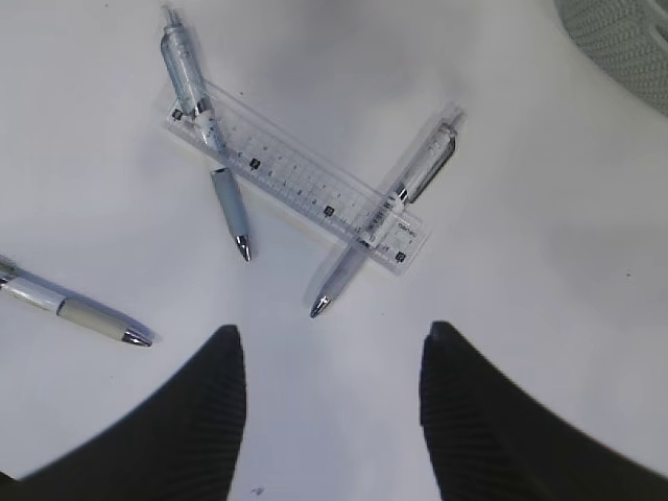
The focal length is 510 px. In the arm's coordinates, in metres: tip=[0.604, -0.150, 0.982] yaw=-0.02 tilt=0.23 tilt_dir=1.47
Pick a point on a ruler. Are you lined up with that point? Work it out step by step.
Ruler: at (299, 179)
Spot straight below the gripper: (320, 214)
Gap right in the image: about -0.012 m
Gap up in the image: about 0.020 m
Image right, in the arm's axes = (cos(yaw), sin(yaw)) = (cos(-0.02), sin(-0.02)) = (1.000, -0.020)
Image up, in the arm's axes = (-sin(yaw), cos(yaw)) = (0.020, 1.000)
Move = gap right * image right + gap up * image up = -0.012 * (1.000, -0.020) + 0.020 * (0.020, 1.000) = (-0.012, 0.020) m
New position = tip + move = (0.604, -0.150) + (-0.012, 0.020) = (0.592, -0.130) m
Distance to move = sqrt((-0.012)^2 + 0.020^2) = 0.023 m
Lined up (within 0.02 m)? 0.023 >= 0.02, so no
